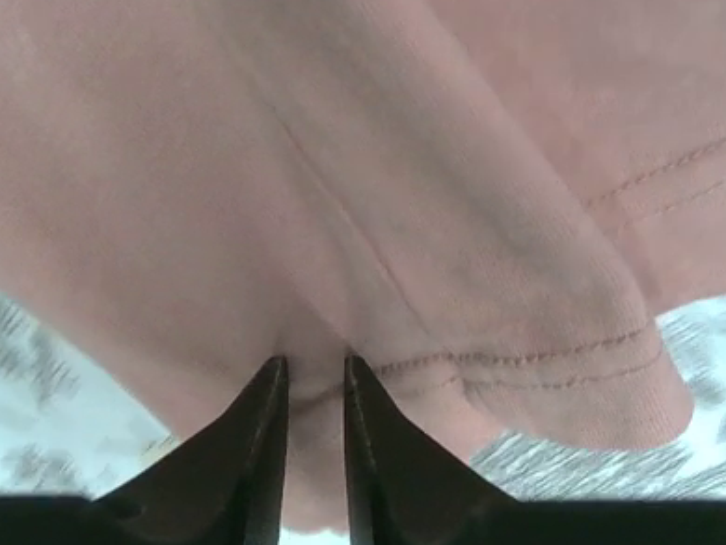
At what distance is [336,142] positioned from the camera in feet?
0.412

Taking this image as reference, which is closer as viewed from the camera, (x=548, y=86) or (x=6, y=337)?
(x=548, y=86)

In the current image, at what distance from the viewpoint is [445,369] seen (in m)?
0.153

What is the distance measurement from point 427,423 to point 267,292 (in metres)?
0.047

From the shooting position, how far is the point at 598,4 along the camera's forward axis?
11.5 centimetres

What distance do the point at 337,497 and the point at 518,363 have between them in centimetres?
6.3

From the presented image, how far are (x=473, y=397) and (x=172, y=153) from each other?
3.13 inches

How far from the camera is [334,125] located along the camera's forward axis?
0.405ft

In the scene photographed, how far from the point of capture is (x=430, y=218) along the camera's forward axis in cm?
13.3

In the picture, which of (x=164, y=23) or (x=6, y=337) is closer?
(x=164, y=23)

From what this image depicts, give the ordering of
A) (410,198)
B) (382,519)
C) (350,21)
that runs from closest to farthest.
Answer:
(382,519) < (350,21) < (410,198)

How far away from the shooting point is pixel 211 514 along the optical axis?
7.0 centimetres

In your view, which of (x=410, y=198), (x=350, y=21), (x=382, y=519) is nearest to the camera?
(x=382, y=519)

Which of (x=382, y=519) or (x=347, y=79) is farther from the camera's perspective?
(x=347, y=79)

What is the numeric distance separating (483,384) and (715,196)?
5.6 centimetres

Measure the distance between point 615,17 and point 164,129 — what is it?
76 mm

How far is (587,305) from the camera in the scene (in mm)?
138

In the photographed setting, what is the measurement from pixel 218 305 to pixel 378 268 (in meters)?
0.033

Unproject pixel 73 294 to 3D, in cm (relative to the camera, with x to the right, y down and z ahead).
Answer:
(-5.7, 0.4, 14.0)

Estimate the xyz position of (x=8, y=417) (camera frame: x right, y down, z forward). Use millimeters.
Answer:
(-81, 33, 162)

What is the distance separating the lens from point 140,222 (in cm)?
13.5

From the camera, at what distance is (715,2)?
0.115m

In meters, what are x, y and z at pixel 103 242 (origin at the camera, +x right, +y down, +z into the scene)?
(-0.049, -0.006, 0.136)
